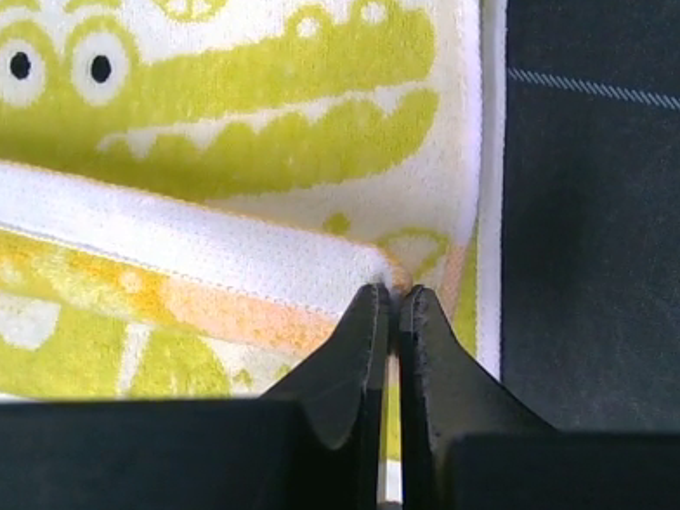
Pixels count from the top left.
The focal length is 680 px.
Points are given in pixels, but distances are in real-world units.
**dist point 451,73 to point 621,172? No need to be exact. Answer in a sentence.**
The distance is about 54 mm.

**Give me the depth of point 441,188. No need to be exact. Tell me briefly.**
Approximately 191 mm.

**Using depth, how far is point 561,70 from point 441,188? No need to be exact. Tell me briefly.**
Roughly 46 mm in a straight line.

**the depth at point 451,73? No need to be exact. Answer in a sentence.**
I'd say 185 mm.

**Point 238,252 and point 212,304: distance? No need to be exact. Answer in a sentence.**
I get 17 mm.

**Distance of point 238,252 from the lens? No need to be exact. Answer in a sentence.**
Its depth is about 174 mm.

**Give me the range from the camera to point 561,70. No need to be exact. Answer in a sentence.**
The depth is 179 mm.

